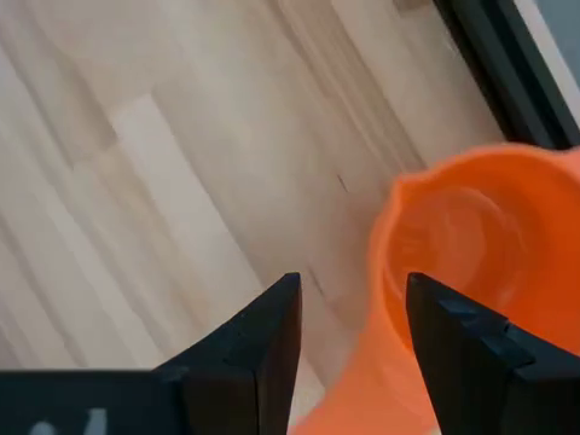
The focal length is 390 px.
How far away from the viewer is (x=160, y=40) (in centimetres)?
18.3

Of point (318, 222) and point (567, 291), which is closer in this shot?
point (567, 291)

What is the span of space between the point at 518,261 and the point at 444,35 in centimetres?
10.8

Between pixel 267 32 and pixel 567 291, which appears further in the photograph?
pixel 267 32

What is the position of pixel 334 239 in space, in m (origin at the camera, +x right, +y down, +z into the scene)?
(0.021, 0.010, 0.181)

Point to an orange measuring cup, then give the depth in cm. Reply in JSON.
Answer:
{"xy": [500, 242], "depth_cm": 17.0}

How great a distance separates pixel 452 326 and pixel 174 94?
6.20 inches

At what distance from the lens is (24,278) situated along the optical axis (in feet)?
0.624

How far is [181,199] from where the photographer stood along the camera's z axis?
184 millimetres

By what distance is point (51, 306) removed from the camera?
19.0 centimetres

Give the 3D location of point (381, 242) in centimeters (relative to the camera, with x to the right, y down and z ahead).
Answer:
(3.0, 0.8, 12.8)

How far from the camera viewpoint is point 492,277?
6.78 inches

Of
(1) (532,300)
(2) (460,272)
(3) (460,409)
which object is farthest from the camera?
(2) (460,272)

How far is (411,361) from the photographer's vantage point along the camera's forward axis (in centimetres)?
12.6

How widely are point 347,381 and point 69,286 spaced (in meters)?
0.136

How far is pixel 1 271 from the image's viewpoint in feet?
0.626

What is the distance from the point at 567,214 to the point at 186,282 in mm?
160

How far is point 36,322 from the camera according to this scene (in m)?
0.191
